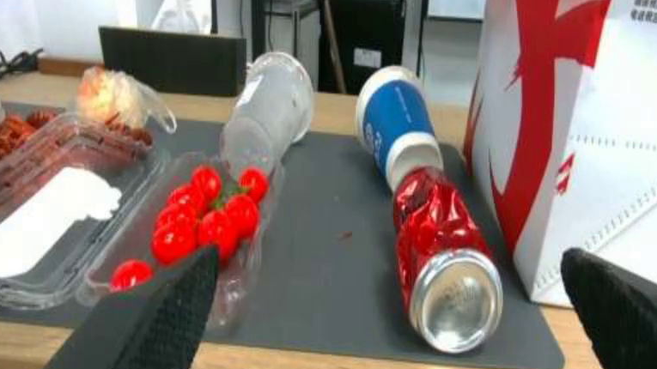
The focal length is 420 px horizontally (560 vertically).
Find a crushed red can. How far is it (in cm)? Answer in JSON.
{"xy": [447, 273], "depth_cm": 24.0}
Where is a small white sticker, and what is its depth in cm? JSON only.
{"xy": [76, 196], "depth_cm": 33.0}
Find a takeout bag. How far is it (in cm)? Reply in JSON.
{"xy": [614, 142], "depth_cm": 27.1}
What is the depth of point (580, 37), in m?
0.26
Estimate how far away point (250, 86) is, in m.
0.47
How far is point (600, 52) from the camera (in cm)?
25.3
